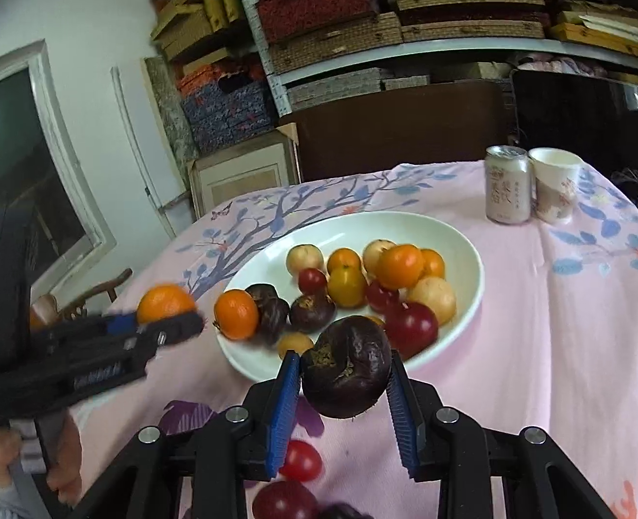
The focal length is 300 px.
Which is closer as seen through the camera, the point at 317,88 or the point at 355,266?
the point at 355,266

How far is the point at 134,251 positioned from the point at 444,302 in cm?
142.8

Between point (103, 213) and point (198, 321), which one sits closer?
point (198, 321)

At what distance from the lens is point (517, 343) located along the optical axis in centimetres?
18.9

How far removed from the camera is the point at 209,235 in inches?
22.71

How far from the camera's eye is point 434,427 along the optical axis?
67 millimetres

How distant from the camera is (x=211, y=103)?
4.373 feet

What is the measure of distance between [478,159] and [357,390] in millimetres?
1099

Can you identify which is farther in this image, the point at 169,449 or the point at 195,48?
the point at 195,48

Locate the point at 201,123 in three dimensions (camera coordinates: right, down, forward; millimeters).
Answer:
(-642, -739, 1413)

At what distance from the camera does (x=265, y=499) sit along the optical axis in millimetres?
124

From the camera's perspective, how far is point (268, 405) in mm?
80

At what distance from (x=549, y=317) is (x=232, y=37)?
67.17 inches

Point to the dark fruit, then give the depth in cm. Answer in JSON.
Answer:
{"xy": [346, 365], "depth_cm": 10.8}

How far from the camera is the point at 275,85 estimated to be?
44.17 inches

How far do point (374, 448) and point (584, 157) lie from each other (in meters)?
1.12

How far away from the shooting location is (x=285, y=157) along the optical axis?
1.20 m

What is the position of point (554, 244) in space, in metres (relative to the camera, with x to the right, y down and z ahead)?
(0.259, -0.023, 0.257)
